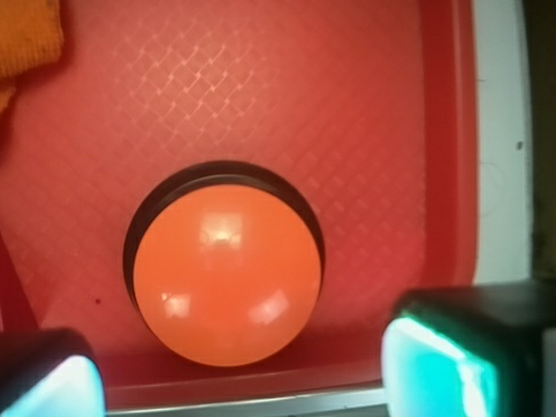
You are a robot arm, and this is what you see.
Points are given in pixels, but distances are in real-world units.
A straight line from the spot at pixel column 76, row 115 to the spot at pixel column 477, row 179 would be 7.0 inches long.
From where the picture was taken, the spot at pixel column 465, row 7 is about 6.5 inches away.
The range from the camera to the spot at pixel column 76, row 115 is 6.1 inches.
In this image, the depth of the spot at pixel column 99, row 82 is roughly 6.1 inches.
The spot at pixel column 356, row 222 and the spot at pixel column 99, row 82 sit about 5.1 inches from each other.
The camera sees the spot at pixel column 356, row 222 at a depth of 7.1 inches.
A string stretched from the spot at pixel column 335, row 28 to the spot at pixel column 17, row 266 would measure 7.0 inches.
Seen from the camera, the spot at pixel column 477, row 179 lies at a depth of 6.8 inches.
